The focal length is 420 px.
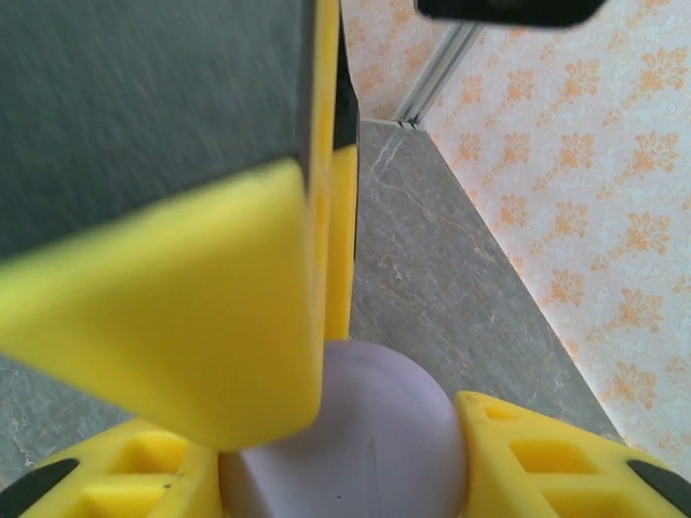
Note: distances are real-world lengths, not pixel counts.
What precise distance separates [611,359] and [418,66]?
0.561 m

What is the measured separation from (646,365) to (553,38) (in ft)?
1.493

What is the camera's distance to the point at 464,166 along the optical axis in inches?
28.87

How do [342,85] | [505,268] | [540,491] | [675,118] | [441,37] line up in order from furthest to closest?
[441,37] → [505,268] → [675,118] → [342,85] → [540,491]

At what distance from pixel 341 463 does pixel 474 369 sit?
0.437 metres

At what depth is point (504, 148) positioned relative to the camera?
665 mm

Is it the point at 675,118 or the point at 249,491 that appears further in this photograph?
the point at 675,118

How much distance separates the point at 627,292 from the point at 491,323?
17.3 cm

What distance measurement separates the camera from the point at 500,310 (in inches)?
21.88

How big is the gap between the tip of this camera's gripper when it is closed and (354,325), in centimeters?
34.9

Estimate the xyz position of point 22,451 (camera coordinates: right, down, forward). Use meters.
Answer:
(-0.211, 0.126, 0.270)

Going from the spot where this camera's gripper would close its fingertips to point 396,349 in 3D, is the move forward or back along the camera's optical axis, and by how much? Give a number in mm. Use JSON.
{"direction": "forward", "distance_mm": 352}

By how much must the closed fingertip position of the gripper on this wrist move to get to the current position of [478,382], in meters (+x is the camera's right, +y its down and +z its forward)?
(0.142, 0.105, 0.372)

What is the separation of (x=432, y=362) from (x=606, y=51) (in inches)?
17.85

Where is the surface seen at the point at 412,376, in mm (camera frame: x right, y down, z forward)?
(12, 24, 82)

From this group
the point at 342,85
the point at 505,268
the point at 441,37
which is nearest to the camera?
the point at 342,85

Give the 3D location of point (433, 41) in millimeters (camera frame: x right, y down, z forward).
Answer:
(143, -367, 718)

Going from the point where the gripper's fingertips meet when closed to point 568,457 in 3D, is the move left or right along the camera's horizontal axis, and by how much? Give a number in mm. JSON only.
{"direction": "right", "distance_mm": 36}

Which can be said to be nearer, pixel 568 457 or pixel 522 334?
pixel 568 457

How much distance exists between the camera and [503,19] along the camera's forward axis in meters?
0.100

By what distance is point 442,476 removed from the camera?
75 millimetres

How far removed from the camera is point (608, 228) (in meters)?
0.540

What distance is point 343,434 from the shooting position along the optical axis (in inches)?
2.88

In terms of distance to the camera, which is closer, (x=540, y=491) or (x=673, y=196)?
(x=540, y=491)

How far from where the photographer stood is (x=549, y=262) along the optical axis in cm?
60.9

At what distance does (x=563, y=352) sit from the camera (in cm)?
55.8

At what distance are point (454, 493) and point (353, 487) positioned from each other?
19 mm
